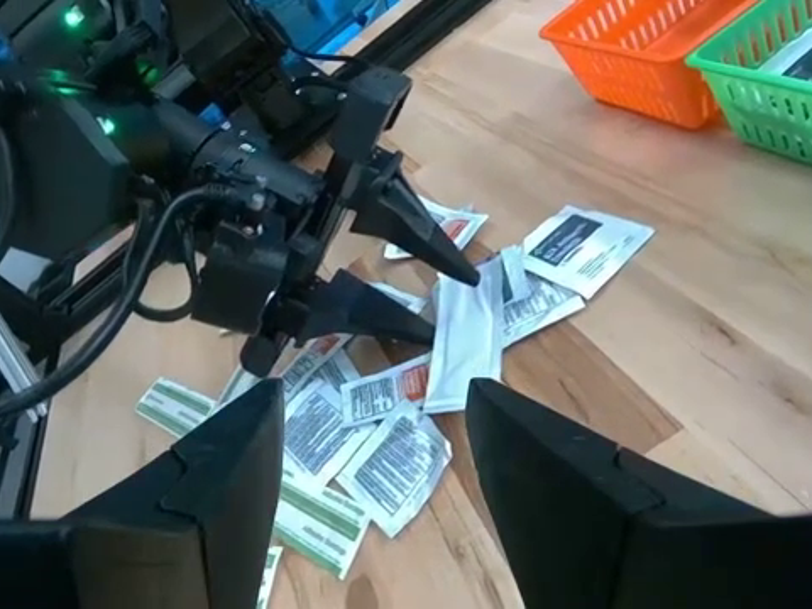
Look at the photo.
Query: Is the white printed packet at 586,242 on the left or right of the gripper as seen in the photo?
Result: Right!
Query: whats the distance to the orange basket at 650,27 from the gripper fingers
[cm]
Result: The gap is 37.0 centimetres.
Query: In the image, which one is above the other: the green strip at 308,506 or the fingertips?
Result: The fingertips appear above the green strip at 308,506 in the image.
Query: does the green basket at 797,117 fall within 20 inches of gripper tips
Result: yep
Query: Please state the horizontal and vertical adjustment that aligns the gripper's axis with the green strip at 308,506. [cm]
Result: In the tool frame, pointing the fingers straight at the green strip at 308,506 calls for a shift of 2.2 centimetres left and 14.5 centimetres down.
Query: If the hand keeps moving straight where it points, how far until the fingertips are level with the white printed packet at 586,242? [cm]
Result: 19.0 centimetres or so.
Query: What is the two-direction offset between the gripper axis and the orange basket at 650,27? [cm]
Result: It's 19.6 centimetres right and 10.0 centimetres up in the gripper's frame.
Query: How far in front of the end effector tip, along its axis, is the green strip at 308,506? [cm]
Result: Roughly 13.5 centimetres.
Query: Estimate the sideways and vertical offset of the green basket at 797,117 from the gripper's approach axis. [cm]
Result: The in-plane displacement from the gripper axis to the green basket at 797,117 amounts to 18.4 centimetres right and 4.9 centimetres up.
